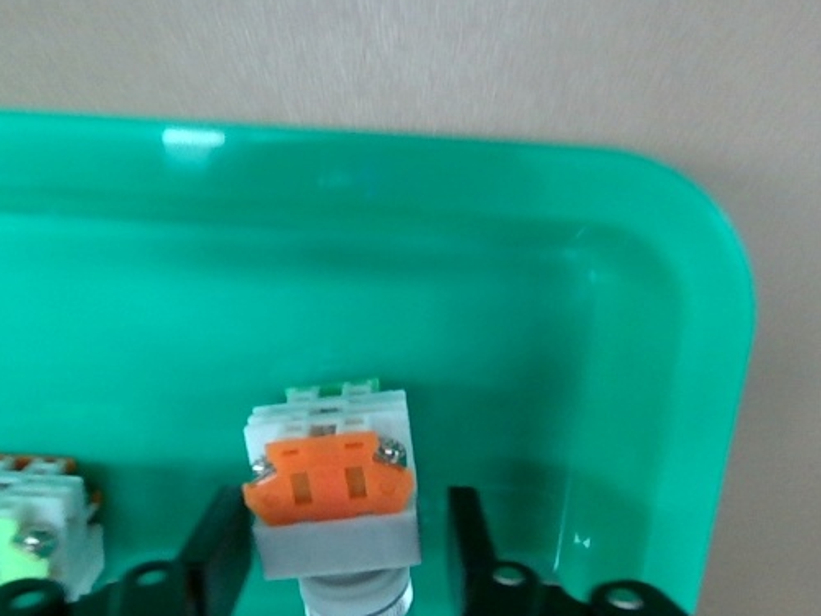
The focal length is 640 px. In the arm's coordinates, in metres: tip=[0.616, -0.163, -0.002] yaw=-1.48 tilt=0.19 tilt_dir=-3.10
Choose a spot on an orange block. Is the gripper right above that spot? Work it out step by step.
Orange block: at (330, 484)
Going straight down, the gripper lands at: (347, 520)
Offset right in the picture: about -0.001 m
Offset up in the picture: about 0.023 m
Picture right, in the arm's axes = (cos(yaw), sin(yaw)) = (cos(-1.48), sin(-1.48)) = (0.091, -0.996)
Picture up, in the arm's axes = (-sin(yaw), cos(yaw)) = (0.996, 0.091)
Move = offset right * picture right + offset up * picture up = -0.001 * (0.091, -0.996) + 0.023 * (0.996, 0.091) = (0.023, 0.003) m
Goal = tip + move = (0.616, -0.163) + (0.023, 0.003) = (0.639, -0.160) m
Distance to move = sqrt(0.023^2 + 0.003^2) = 0.023 m
Lined up (within 0.02 m)? 0.023 >= 0.02, so no
